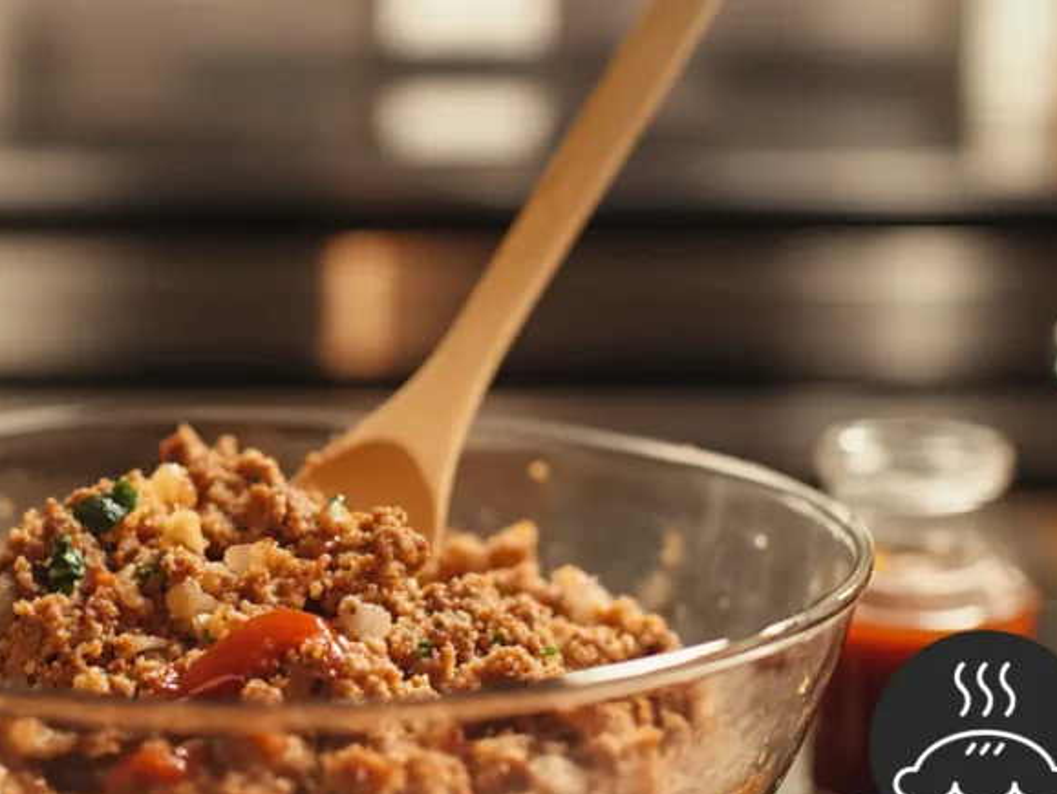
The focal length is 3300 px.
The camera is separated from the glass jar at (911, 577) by 0.836 m.
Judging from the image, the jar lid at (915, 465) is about 0.051 m long.
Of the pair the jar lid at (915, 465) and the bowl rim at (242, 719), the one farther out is the jar lid.
